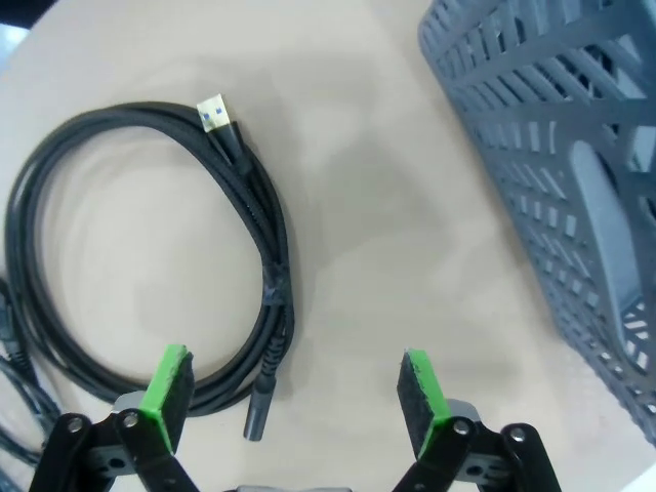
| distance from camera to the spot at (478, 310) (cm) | 17.8 |
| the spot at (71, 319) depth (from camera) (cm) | 17.6 |
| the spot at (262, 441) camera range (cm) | 19.9 |
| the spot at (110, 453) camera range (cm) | 7.7 |
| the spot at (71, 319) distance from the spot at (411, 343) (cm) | 18.9 |
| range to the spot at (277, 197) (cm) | 15.5 |
